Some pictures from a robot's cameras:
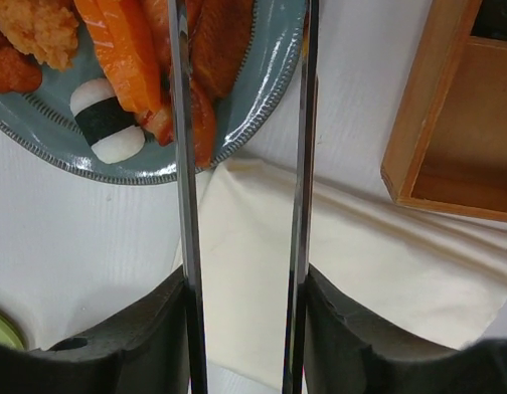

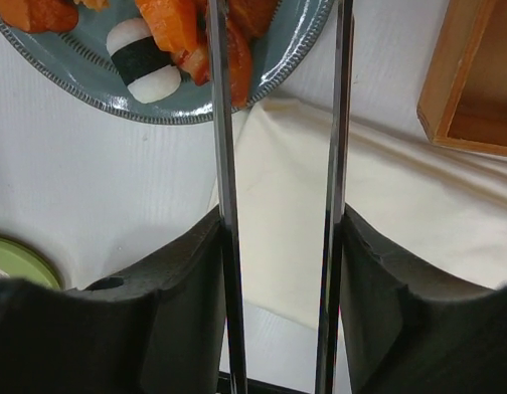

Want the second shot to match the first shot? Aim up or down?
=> up
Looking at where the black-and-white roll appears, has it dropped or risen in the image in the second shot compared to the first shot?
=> risen
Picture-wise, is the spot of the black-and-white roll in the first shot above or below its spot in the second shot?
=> below
